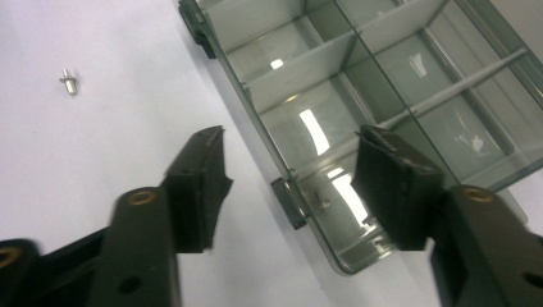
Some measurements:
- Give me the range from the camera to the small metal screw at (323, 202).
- 16.4 centimetres, roughly.
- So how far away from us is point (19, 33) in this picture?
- 20.2 centimetres.
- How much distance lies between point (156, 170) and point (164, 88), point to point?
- Estimated: 5.5 centimetres.
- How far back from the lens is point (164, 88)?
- Somewhere near 18.5 centimetres.
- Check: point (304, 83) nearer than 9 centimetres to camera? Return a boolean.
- False
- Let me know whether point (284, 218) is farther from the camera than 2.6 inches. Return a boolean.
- True
